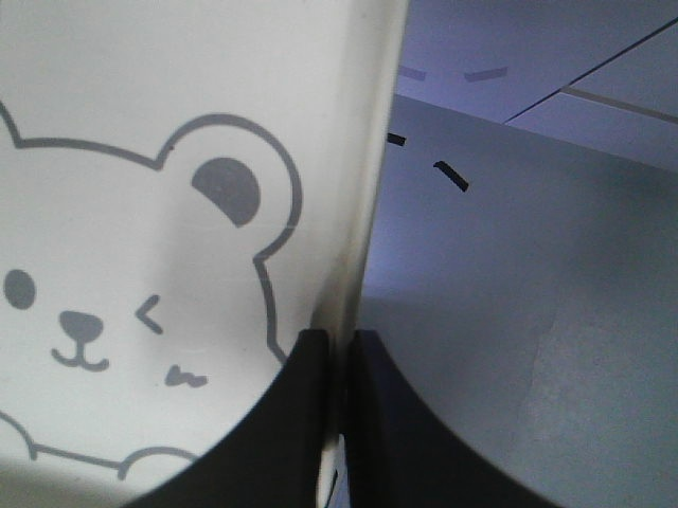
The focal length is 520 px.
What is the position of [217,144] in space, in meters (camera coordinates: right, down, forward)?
(-0.027, -0.021, 0.120)

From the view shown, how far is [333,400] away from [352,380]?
0.018 m

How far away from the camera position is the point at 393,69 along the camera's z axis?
12.5 centimetres

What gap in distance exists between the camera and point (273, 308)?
12.6 centimetres

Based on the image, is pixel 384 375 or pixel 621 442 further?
pixel 621 442

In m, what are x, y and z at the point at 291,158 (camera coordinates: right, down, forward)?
(-0.010, -0.018, 0.120)

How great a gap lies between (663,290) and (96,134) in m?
1.073

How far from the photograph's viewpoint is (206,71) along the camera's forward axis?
118 mm

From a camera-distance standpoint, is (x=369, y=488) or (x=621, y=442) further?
(x=621, y=442)

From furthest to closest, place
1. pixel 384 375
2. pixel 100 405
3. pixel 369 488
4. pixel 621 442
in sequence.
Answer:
pixel 621 442, pixel 100 405, pixel 384 375, pixel 369 488

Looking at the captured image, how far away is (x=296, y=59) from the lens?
0.382 feet

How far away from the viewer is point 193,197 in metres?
0.123

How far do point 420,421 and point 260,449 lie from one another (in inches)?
0.96

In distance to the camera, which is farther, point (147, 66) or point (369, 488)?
point (147, 66)

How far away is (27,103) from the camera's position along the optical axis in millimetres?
121

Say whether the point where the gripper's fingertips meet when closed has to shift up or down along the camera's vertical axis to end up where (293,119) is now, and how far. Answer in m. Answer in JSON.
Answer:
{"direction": "up", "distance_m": 0.057}

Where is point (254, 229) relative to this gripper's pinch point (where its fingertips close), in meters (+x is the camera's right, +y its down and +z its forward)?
(-0.019, -0.032, 0.003)

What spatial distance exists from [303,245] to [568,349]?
0.976 m

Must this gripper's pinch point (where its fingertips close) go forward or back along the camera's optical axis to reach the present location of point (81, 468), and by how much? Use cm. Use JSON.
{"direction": "forward", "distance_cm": 4.0}

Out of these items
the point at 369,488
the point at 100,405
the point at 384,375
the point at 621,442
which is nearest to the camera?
the point at 369,488

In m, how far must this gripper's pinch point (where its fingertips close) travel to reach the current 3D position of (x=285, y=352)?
0.014

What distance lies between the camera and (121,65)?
4.70 inches

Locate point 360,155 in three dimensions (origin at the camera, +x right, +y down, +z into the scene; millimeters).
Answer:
(6, -19, 124)

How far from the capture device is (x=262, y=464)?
0.068 meters

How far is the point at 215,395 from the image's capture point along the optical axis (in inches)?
5.16

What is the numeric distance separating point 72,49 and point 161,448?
3.85 inches

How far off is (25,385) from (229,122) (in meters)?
0.069
